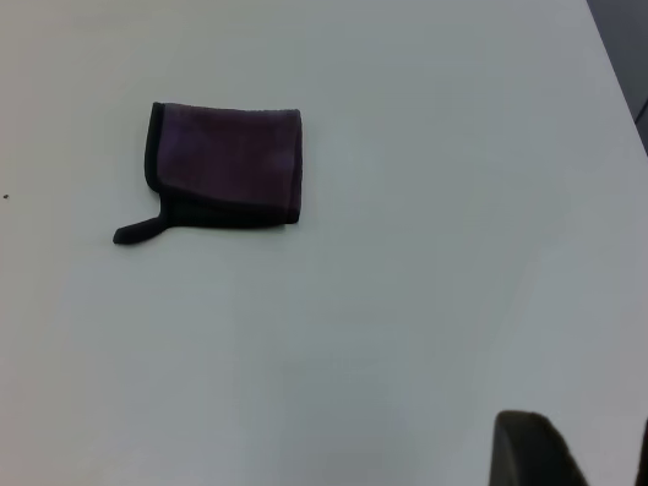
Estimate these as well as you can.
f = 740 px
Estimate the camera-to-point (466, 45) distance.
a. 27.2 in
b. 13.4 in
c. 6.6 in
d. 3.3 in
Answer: a
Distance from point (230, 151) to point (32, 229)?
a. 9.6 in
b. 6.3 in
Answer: b
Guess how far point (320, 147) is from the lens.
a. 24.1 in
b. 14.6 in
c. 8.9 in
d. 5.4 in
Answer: a
